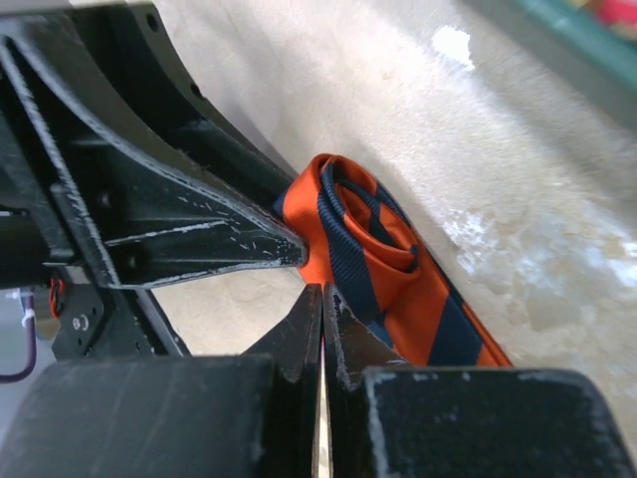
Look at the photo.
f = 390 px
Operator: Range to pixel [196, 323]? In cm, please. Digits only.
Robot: 26.1
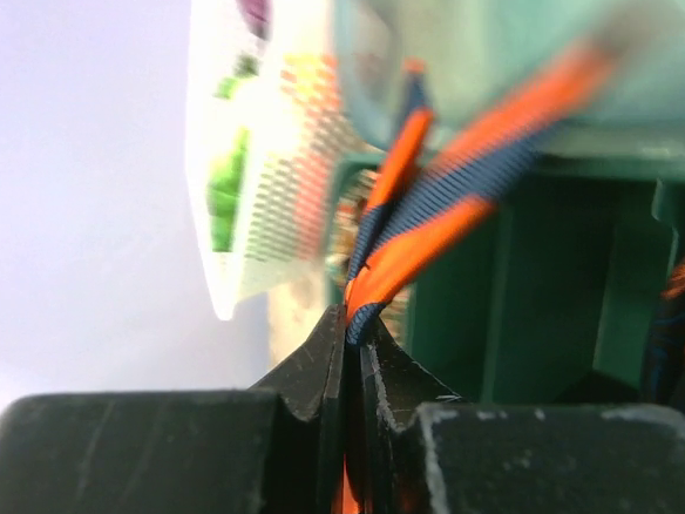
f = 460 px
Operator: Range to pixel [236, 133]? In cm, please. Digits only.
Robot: 46.5
